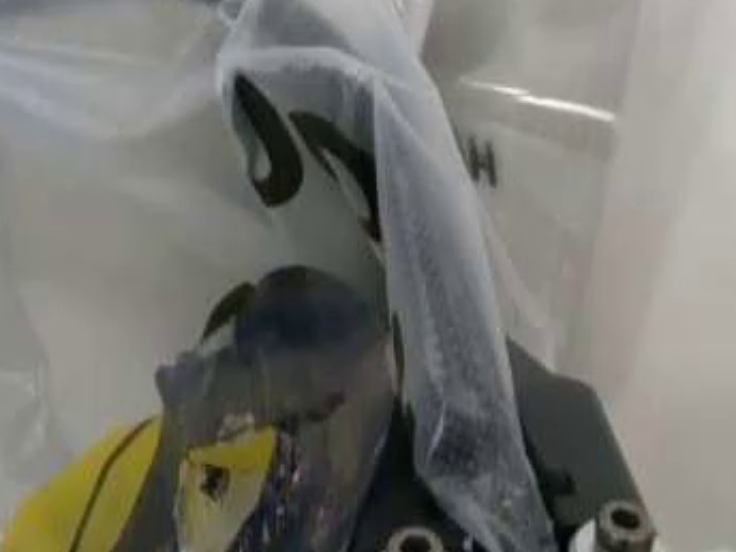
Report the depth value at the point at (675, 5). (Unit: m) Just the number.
0.320
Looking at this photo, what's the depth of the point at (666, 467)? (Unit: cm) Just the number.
43.0
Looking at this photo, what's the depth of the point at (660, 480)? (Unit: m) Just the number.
0.435
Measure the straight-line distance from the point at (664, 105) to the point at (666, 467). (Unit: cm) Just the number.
18.3
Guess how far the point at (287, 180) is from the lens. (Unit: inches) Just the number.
4.8
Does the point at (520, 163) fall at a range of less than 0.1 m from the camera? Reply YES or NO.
NO
